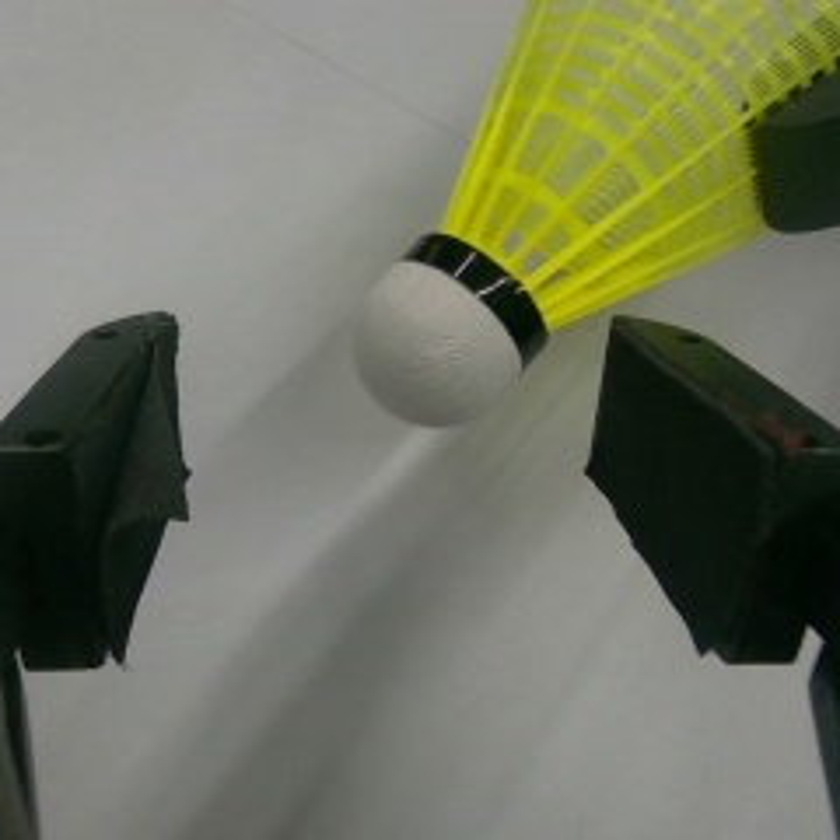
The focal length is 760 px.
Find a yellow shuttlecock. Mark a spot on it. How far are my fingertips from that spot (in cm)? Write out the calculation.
Where the fingertips would meet: pixel (384, 387), depth ≈ 10.8 cm
Yellow shuttlecock: pixel (603, 197), depth ≈ 11.2 cm
Forward = object depth − fingertip depth = 11.2 − 10.8 = 0.4 cm
Right of the fingertips ≈ 3.3 cm
Down from the fingertips ≈ -2.8 cm
Distance = √(forward² + right² + down²) = √(0.4² + 3.3² + (-2.8)²) = 4.3 cm
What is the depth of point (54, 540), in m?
0.070
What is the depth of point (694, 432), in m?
0.081
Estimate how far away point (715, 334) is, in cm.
17.9
